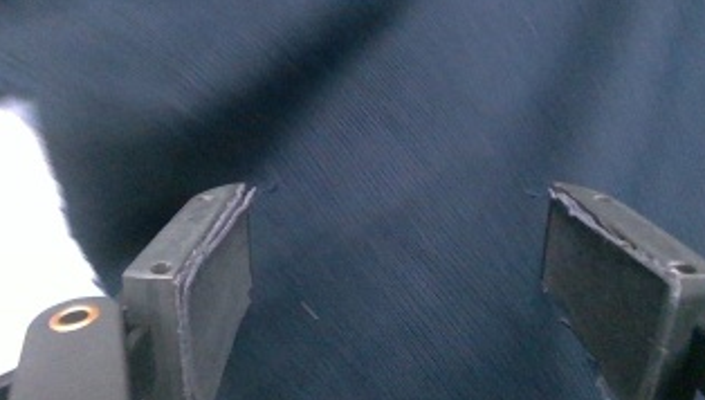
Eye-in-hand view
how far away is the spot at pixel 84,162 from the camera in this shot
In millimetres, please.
122
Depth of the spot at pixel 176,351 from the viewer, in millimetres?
70
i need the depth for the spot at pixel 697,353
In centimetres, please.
6.9
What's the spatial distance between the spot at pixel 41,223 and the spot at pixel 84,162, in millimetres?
18
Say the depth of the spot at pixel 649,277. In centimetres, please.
7.2
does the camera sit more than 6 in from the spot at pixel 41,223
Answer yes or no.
no
